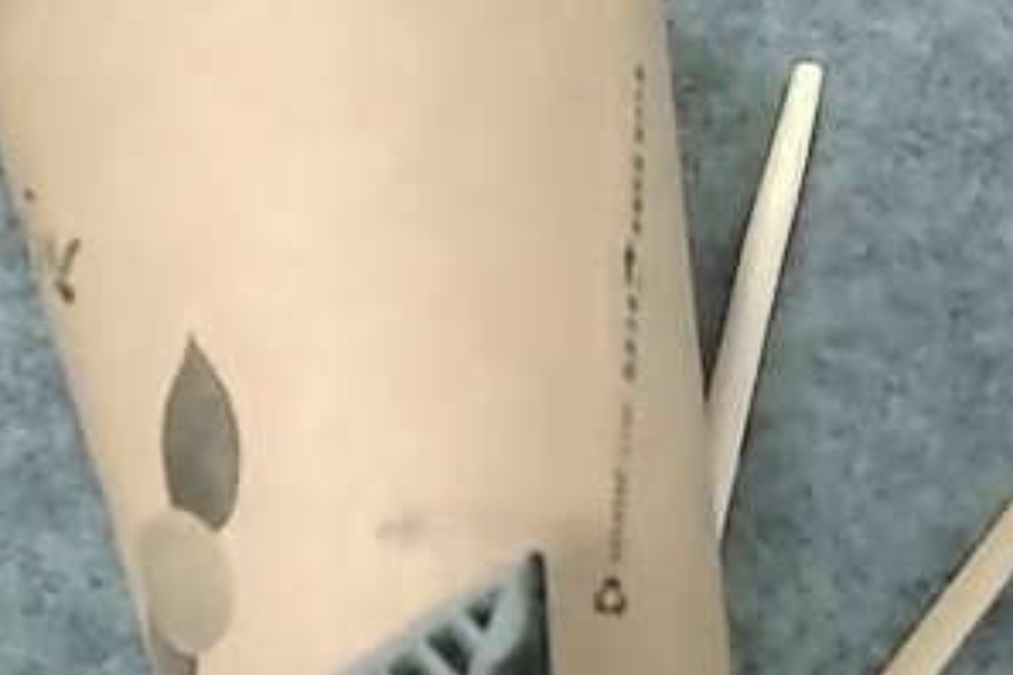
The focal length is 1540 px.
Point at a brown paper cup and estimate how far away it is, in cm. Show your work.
Location: (325, 93)
Edges: (66, 366), (695, 317)
Apparent span = √((695 - 66)² + (366 - 317)²) = 631 px
True span ≈ 5.9 cm
Distance = focal length × true span / apparent span = 1540 × 5.9 / 631 = 14.4 cm
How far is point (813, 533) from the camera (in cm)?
20.2
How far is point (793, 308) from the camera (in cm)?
20.9
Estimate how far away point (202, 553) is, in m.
0.134
